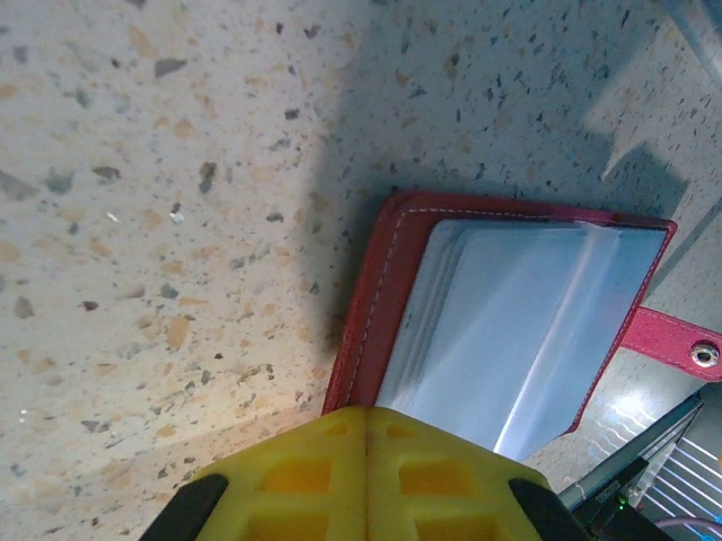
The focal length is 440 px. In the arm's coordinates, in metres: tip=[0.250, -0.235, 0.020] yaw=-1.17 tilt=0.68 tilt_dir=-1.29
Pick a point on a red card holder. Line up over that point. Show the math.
Red card holder: at (680, 344)
Where the gripper would land: (338, 401)
Gap right in the image ≈ 0.163 m
Gap up in the image ≈ -0.052 m (as if seen from straight overhead; perspective puts the point's pixel above the landing spot)
Image right, in the arm's axes = (cos(yaw), sin(yaw)) = (cos(-1.17), sin(-1.17)) = (0.390, -0.921)
Image up, in the arm's axes = (-sin(yaw), cos(yaw)) = (0.921, 0.390)
Move = gap right × image right + gap up × image up = 0.163 × (0.390, -0.921) + (-0.052) × (0.921, 0.390) = (0.016, -0.170) m
Goal = tip + move = (0.250, -0.235) + (0.016, -0.170) = (0.266, -0.405) m
Distance to move = √(0.016² + (-0.170)²) = 0.171 m
Lined up before the move (within 0.02 m)? 0.171 ≥ 0.02, so no
